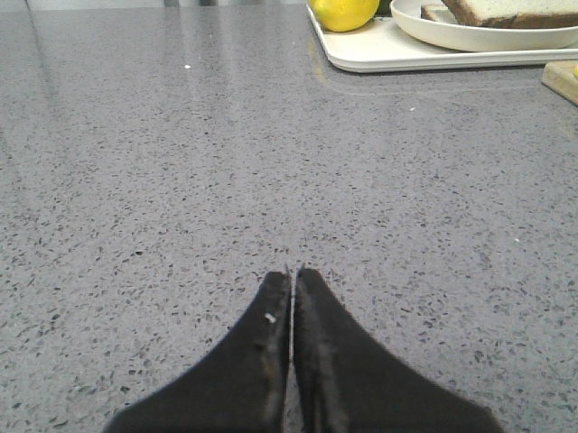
camera to the spot at pixel [151, 343] distance pls
In centimetres, please. The depth of the spot at pixel [151, 343] is 16.0cm.
Report the depth value at the spot at pixel [82, 116]. In centimetres, please. The distance between the lens and the spot at pixel [82, 116] is 33.0cm.
Find how much deeper the spot at pixel [211, 130] is than the spot at pixel [151, 290] in this image. In centimetres, please. From the viewpoint, the spot at pixel [211, 130] is farther than the spot at pixel [151, 290] by approximately 12.4cm.
Which is nearer in depth, the spot at pixel [429, 327] or the spot at pixel [537, 133]? Out of the spot at pixel [429, 327] and the spot at pixel [537, 133], closest to the camera is the spot at pixel [429, 327].
What is the depth value of the spot at pixel [299, 122]? In centimetres, please. From the viewpoint of this photo, the spot at pixel [299, 122] is 31.2cm away.
what is distance between the spot at pixel [151, 290] and the spot at pixel [82, 116]
In centimetres, please. Taking depth into account, the spot at pixel [151, 290] and the spot at pixel [82, 116] are 20.3cm apart.
How distant is the spot at pixel [211, 130] from the spot at pixel [429, 327]? In centimetres, please. The spot at pixel [429, 327] and the spot at pixel [211, 130] are 20.0cm apart.
what's the real distance the spot at pixel [151, 343] to the spot at pixel [537, 133]
In centimetres, please. distance from the spot at pixel [151, 343] to the spot at pixel [537, 133] is roughly 26.2cm
